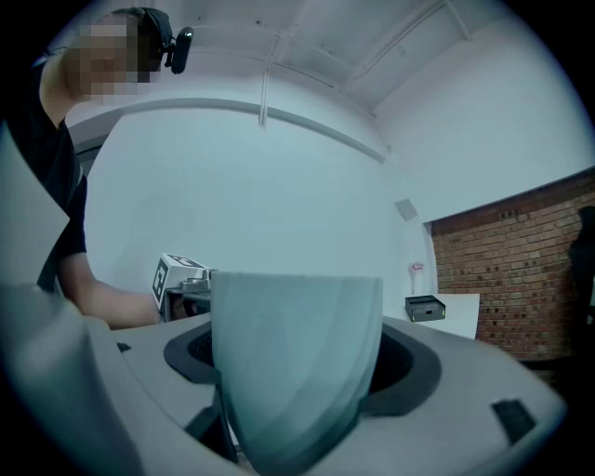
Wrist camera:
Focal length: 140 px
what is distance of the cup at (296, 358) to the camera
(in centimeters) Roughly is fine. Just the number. 6
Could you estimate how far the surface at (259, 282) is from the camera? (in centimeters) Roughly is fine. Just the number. 7
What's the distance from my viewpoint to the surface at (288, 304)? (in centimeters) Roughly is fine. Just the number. 7
